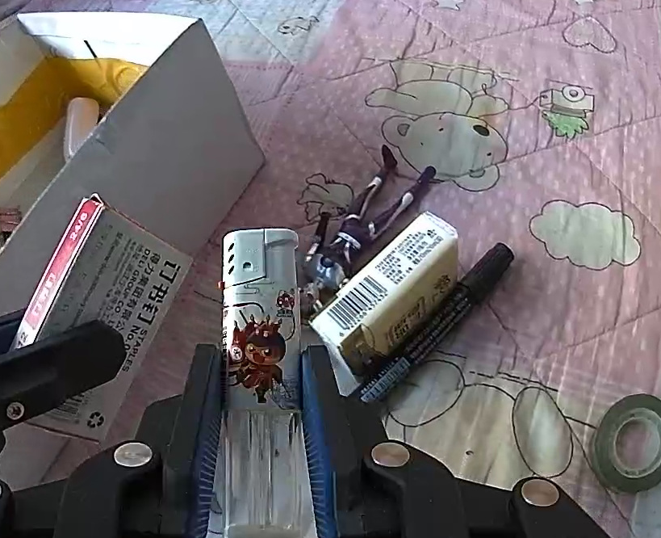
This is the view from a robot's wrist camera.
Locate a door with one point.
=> The camera can't see the door from here.
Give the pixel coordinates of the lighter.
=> 261,371
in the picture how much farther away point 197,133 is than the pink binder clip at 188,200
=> There isn't a pink binder clip in this view.
